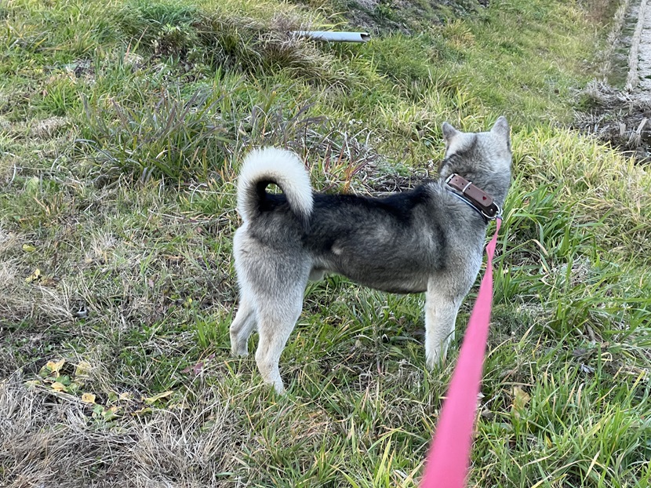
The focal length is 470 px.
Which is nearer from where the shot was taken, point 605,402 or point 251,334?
point 605,402

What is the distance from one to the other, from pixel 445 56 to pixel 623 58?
5663mm

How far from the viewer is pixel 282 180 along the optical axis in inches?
86.4

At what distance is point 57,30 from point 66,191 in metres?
2.67

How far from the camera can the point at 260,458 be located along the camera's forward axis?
206cm

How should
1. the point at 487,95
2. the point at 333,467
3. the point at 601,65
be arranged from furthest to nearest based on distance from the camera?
the point at 601,65 → the point at 487,95 → the point at 333,467

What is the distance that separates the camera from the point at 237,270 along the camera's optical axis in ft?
8.16

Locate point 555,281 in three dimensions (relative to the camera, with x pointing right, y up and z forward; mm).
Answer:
(1581, -256, 3193)

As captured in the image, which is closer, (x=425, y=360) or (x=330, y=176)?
(x=425, y=360)

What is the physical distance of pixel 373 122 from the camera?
5.21 metres

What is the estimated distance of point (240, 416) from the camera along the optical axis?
7.36 ft

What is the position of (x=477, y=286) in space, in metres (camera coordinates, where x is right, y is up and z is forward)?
(1.11, -0.31, 3.39)

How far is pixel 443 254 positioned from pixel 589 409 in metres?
1.02

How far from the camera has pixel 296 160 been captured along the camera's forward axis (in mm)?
2230

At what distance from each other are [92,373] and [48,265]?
1.09 metres

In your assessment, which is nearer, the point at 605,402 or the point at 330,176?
the point at 605,402

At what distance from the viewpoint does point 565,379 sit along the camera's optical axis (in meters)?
2.38

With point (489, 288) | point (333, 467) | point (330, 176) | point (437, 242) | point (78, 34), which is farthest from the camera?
point (78, 34)

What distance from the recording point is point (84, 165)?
386cm

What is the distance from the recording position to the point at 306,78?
5578 millimetres

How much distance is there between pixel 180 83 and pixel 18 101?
153 cm

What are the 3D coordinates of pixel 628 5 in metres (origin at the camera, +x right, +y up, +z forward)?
(9.49, 7.45, 14.55)

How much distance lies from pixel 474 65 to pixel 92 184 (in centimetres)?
683
